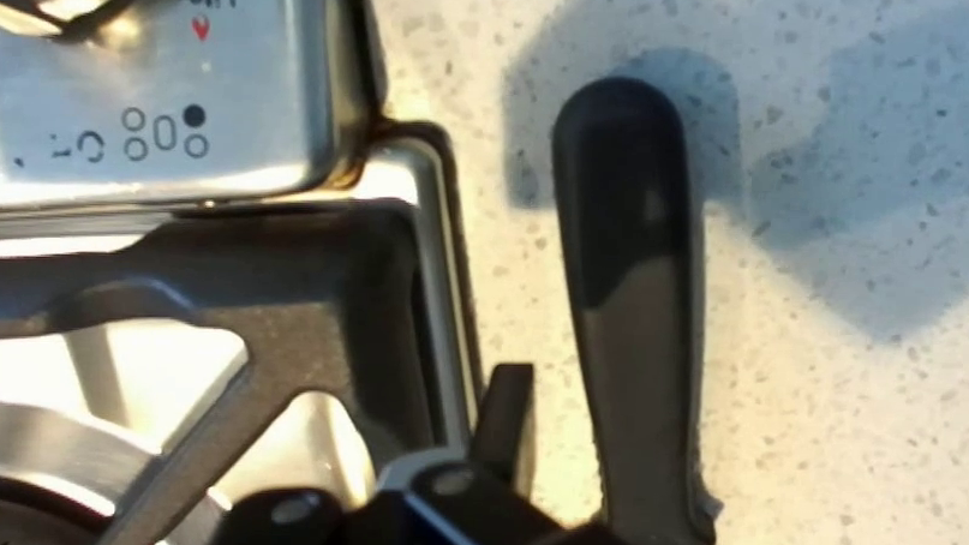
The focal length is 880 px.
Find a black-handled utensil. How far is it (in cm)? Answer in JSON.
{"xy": [632, 309], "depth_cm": 19.8}
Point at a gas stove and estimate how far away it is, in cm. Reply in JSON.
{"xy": [274, 255], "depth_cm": 17.6}
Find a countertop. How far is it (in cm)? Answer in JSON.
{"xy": [851, 477], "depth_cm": 24.3}
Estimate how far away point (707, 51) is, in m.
0.20
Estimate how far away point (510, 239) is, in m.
0.21
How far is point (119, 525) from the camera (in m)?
0.19
